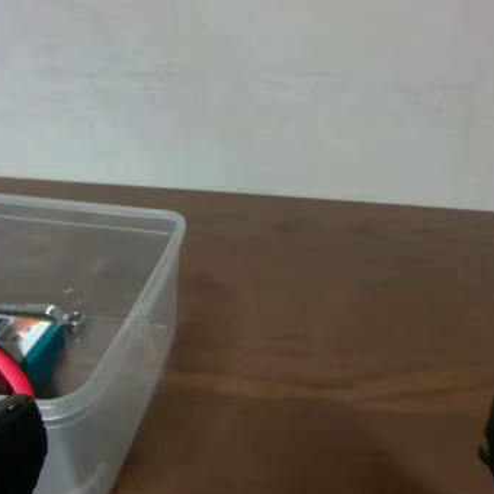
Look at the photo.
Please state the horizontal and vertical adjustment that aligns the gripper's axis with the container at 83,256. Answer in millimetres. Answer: Move 131 mm to the left and 74 mm down.
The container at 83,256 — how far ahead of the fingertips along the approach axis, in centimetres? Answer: Close to 25.0 cm.
